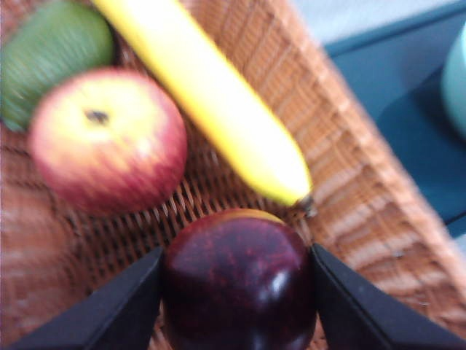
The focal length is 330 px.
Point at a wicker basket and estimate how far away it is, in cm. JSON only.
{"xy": [60, 251], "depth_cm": 17.4}
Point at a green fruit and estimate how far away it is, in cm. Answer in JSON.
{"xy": [65, 40], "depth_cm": 17.6}
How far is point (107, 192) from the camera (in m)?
0.142
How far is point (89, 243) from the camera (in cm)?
18.8
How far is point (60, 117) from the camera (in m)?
0.143
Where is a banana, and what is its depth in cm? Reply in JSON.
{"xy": [222, 105], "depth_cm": 17.8}
